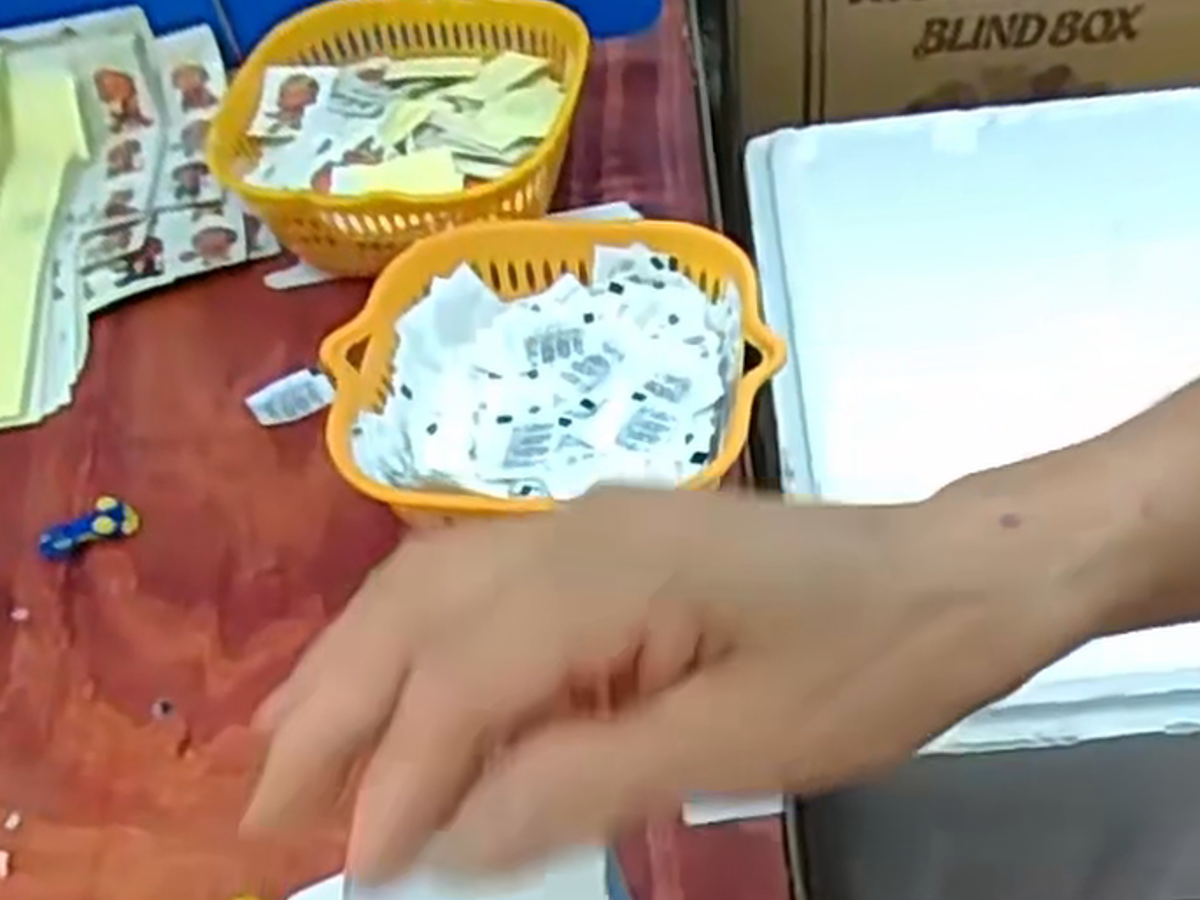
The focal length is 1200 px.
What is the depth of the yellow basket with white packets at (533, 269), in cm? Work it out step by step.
Edge pixels: (327, 416), (783, 349)
True span ~ 16.3 cm
Apparent span = sqrt((783 - 327)**2 + (416 - 349)**2) = 461 px
Depth = focal length * true span / apparent span = 1200 * 16.3 / 461 = 42.4 cm
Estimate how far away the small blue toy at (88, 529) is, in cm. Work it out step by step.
Edge pixels: (38, 549), (136, 511)
True span ~ 3.9 cm
Apparent span = sqrt((136 - 38)**2 + (549 - 511)**2) = 105 px
Depth = focal length * true span / apparent span = 1200 * 3.9 / 105 = 44.6 cm
